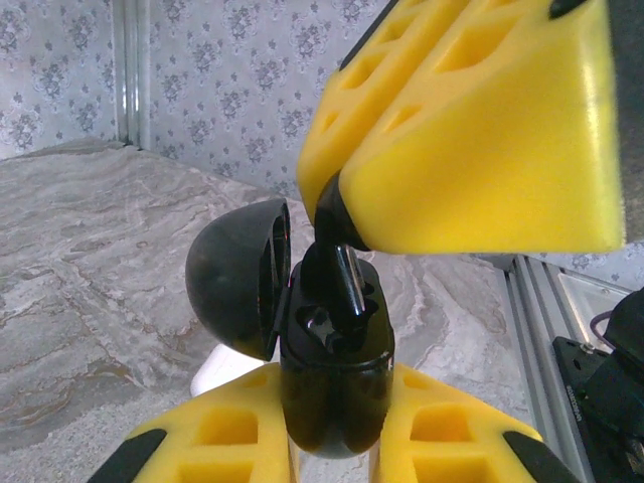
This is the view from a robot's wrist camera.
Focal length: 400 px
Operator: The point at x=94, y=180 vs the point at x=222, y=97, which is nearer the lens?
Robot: the point at x=94, y=180
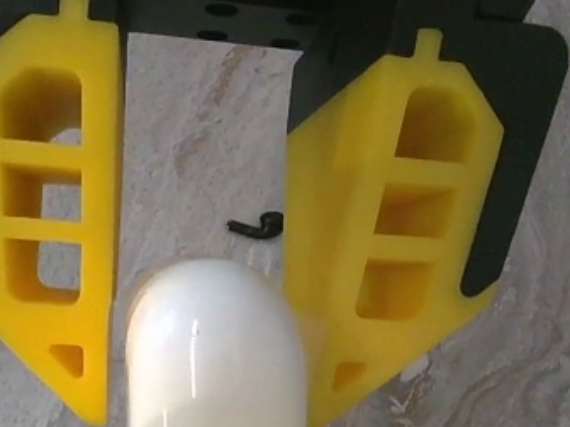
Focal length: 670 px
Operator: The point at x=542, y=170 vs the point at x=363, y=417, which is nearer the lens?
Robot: the point at x=363, y=417
